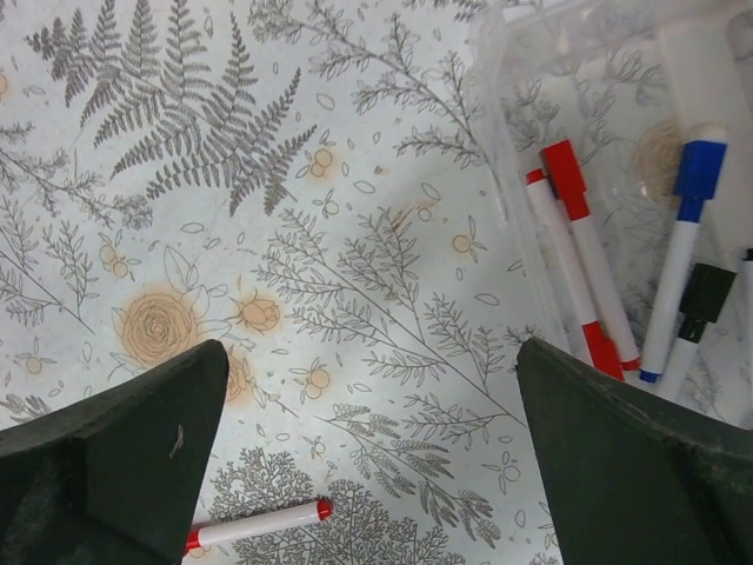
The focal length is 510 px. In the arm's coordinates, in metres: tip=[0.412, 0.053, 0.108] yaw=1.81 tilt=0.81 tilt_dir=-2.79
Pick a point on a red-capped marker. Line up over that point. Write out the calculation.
Red-capped marker: pixel (312, 512)
Going straight down, the gripper lands at: (397, 310)
Gap right in the image ~ -0.044 m
Gap up in the image ~ -0.103 m
Image right, in the arm's axes = (cos(yaw), sin(yaw)) = (cos(1.81), sin(1.81)) = (-0.237, 0.972)
Image up, in the arm's axes = (-sin(yaw), cos(yaw)) = (-0.972, -0.237)
Move = gap right * image right + gap up * image up = -0.044 * (-0.237, 0.972) + (-0.103) * (-0.972, -0.237) = (0.111, -0.018) m
New position = tip + move = (0.412, 0.053) + (0.111, -0.018) = (0.523, 0.035) m
Distance to move = sqrt(0.111**2 + (-0.018)**2) = 0.112 m
Lined up before moving (within 0.02 m)? 0.112 >= 0.02, so no
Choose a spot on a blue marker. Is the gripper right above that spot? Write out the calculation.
Blue marker: pixel (704, 152)
Going straight down, the gripper lands at: (397, 310)
Gap right in the image ~ 0.128 m
Gap up in the image ~ 0.070 m
Image right, in the arm's axes = (cos(yaw), sin(yaw)) = (cos(1.81), sin(1.81)) = (-0.237, 0.972)
Image up, in the arm's axes = (-sin(yaw), cos(yaw)) = (-0.972, -0.237)
Move = gap right * image right + gap up * image up = 0.128 * (-0.237, 0.972) + 0.070 * (-0.972, -0.237) = (-0.098, 0.108) m
New position = tip + move = (0.412, 0.053) + (-0.098, 0.108) = (0.314, 0.161) m
Distance to move = sqrt((-0.098)**2 + 0.108**2) = 0.146 m
Lined up (within 0.02 m)? 0.146 >= 0.02, so no
